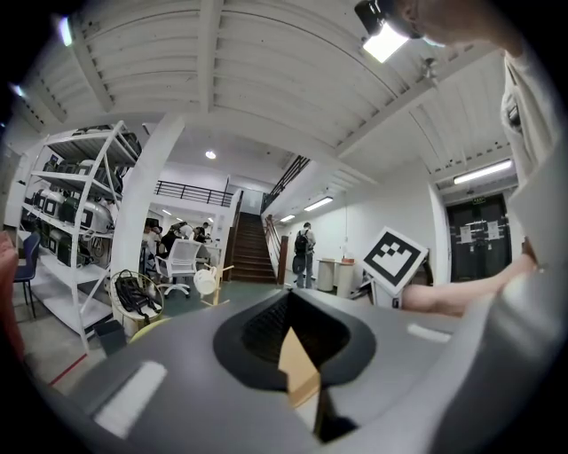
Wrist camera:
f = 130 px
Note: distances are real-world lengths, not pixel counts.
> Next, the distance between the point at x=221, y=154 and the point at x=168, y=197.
330 centimetres
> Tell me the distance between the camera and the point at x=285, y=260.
327 centimetres
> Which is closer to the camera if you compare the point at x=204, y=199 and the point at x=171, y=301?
The point at x=171, y=301
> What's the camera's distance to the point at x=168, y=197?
513 centimetres
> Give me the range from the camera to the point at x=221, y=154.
564 centimetres
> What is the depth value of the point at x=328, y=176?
252 centimetres
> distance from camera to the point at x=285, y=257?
328 centimetres
